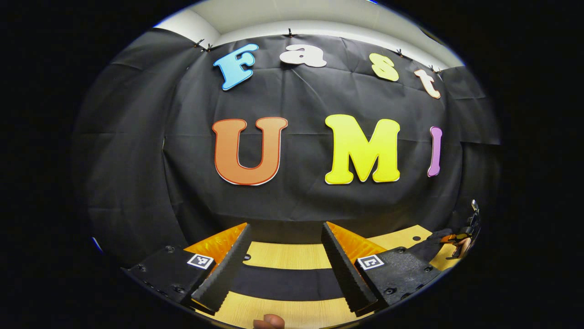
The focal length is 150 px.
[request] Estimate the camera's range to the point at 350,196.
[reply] Estimated at 51.7 cm.
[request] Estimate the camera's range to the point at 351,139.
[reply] Estimated at 49.6 cm.
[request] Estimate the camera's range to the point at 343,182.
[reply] Estimated at 51.1 cm.
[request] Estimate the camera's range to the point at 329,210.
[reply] Estimated at 52.6 cm.
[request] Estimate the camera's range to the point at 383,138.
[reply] Estimated at 48.9 cm.
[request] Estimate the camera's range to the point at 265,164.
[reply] Estimated at 51.5 cm.
